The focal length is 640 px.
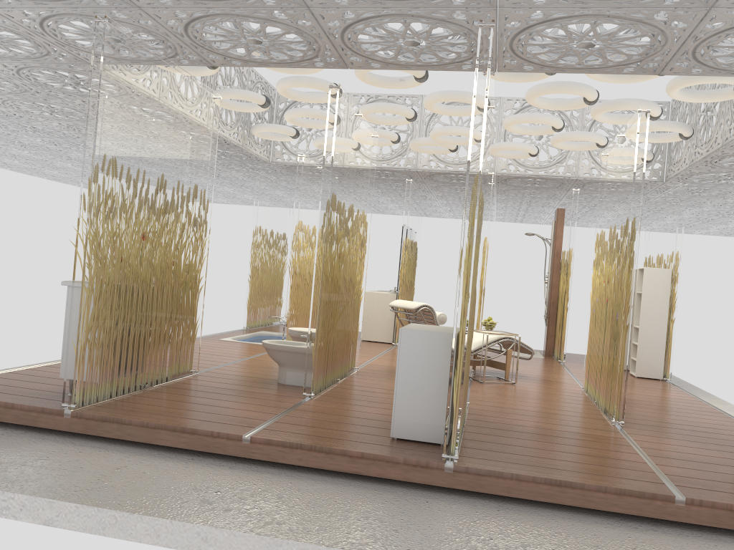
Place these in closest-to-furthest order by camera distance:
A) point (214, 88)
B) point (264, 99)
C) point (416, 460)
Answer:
point (416, 460) → point (264, 99) → point (214, 88)

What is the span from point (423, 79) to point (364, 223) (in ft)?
5.09

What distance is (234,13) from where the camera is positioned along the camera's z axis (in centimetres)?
442

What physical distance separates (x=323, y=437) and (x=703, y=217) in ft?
37.6

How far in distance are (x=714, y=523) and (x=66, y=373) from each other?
395 cm

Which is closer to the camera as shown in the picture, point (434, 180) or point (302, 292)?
point (302, 292)

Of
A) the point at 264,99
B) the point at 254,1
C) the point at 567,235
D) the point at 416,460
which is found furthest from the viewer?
the point at 567,235

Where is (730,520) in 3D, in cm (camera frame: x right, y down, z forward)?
(191, 129, 335)

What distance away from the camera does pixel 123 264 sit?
4.59m

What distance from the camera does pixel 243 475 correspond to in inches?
145

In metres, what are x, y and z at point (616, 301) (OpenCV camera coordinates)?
(2.14, 0.22, 5.46)

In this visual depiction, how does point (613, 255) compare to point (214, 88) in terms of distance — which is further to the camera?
point (214, 88)

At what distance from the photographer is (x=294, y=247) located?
28.0 feet

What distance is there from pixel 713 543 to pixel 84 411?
3784 millimetres

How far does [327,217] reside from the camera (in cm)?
522

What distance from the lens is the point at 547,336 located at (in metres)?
10.3

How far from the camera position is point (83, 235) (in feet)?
13.9

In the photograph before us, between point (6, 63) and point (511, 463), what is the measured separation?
583 cm

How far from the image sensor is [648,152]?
8737 millimetres

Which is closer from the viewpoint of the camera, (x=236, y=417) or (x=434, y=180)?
(x=236, y=417)

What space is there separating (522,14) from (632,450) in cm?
302

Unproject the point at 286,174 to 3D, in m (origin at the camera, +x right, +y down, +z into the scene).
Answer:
(-1.49, -1.86, 11.73)

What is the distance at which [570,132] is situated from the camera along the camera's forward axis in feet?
26.6
